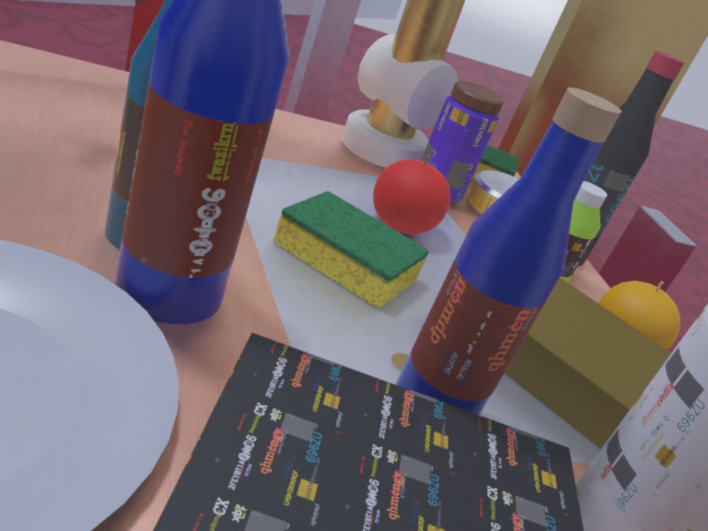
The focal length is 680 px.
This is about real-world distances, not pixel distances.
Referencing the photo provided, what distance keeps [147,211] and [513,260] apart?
0.222m

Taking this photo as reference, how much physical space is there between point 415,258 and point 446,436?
20.4 centimetres

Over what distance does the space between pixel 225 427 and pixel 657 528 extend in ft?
0.797

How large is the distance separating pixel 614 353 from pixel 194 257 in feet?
1.083

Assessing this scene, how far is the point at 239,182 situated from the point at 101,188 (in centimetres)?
21.2

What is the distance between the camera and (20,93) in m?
0.670

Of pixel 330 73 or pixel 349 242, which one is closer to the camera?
pixel 349 242

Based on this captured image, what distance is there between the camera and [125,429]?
0.359m

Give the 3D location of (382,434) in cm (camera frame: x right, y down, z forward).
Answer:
(1.6, 9.6, 38.4)

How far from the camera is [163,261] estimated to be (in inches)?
16.99

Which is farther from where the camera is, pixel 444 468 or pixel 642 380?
pixel 642 380

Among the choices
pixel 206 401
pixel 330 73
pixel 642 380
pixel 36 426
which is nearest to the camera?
pixel 36 426

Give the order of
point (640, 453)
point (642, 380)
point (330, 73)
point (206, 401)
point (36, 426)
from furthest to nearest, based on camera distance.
point (330, 73) > point (642, 380) > point (206, 401) > point (640, 453) > point (36, 426)

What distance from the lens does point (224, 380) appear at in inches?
16.95

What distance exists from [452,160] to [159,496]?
506 mm

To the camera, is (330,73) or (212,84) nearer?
(212,84)

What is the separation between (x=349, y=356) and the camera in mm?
491

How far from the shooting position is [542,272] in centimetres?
37.8

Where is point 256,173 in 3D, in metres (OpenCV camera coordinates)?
(-0.062, -0.058, 0.433)

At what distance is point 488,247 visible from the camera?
38.2 cm

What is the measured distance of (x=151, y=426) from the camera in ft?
1.194

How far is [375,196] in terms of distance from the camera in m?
0.663

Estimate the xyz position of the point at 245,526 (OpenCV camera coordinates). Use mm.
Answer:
(-49, 118, 307)
